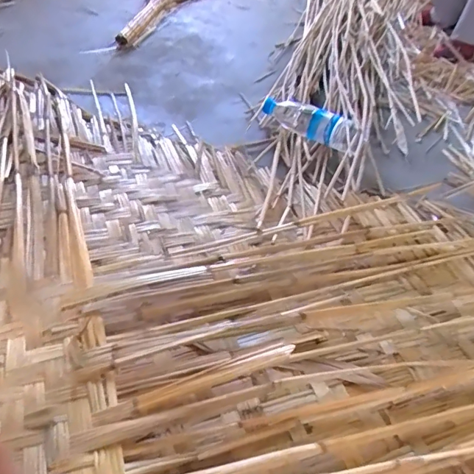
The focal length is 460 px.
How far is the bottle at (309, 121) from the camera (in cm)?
93.9
